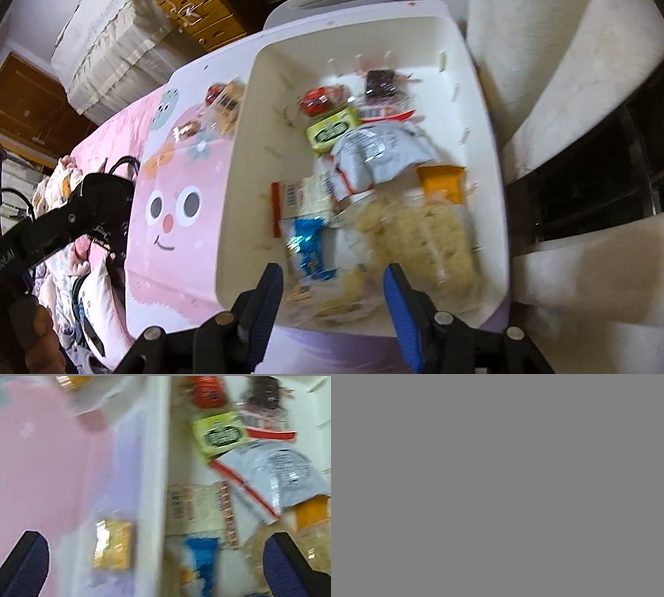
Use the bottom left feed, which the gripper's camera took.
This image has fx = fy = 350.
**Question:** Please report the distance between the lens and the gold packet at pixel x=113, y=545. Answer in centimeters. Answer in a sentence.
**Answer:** In camera coordinates, the gold packet at pixel x=113, y=545 has a depth of 28.9 cm.

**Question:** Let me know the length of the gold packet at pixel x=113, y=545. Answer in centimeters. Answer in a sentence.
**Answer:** Measured along its longest side, the gold packet at pixel x=113, y=545 is about 4.6 cm.

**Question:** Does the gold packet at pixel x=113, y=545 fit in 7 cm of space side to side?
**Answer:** yes

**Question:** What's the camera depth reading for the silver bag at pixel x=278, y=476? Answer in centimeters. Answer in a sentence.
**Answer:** Relative to the camera, the silver bag at pixel x=278, y=476 sits at a depth of 31.1 cm.

